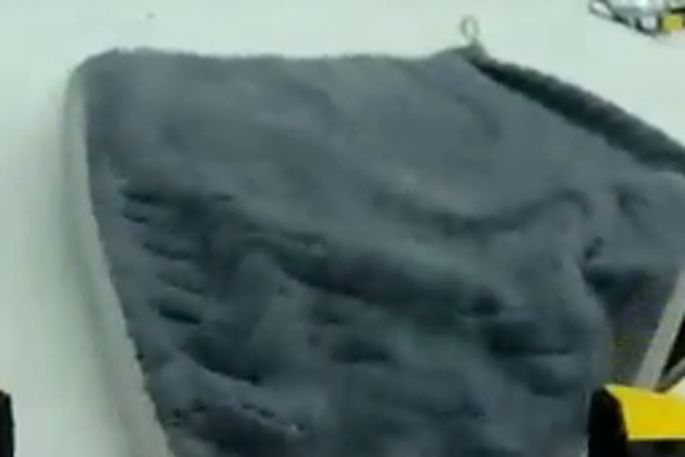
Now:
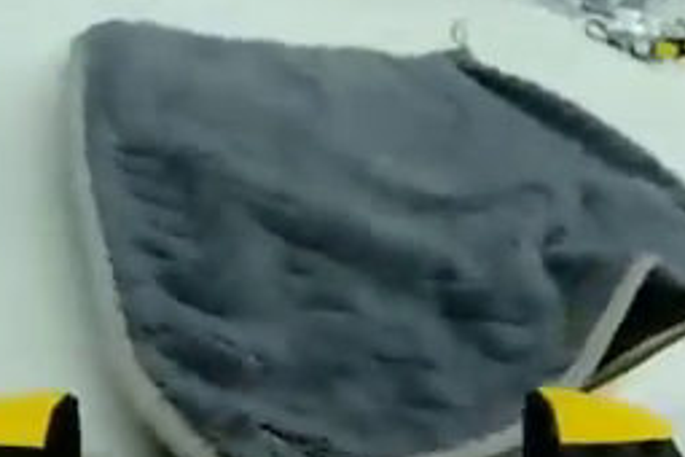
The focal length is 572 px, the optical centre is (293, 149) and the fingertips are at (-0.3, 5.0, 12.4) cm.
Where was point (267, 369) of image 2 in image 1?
[310, 439]
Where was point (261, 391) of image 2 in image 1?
out of view
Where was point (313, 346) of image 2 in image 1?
[354, 403]
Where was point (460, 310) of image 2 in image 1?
[505, 345]
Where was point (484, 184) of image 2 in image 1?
[514, 197]
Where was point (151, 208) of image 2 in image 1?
[163, 260]
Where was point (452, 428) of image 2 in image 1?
out of view
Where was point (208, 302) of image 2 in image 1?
[238, 368]
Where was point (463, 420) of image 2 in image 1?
out of view
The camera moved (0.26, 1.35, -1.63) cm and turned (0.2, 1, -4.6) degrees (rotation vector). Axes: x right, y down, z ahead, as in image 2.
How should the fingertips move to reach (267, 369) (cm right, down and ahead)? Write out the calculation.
In image 1: (310, 439)
Lens distortion: too large to triangulate
Depth by eye: about 14.5 cm
Right of the camera: about -0.7 cm
Down from the camera: about 5.9 cm
Offset = (right, down, depth) - fingertips = (-0.7, 5.9, 14.5) - (-0.3, 5.0, 12.4) = (-0.4, 0.9, 2.1) cm
Between the fingers? no
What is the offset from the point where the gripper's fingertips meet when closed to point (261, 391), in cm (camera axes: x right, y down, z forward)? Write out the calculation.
In image 1: out of view, so can't triangulate
Depth by eye: about 13.8 cm
Right of the camera: about -0.8 cm
Down from the camera: about 6.2 cm
Offset = (right, down, depth) - fingertips = (-0.8, 6.2, 13.8) - (-0.3, 5.0, 12.4) = (-0.5, 1.2, 1.4) cm
Between the fingers? maybe
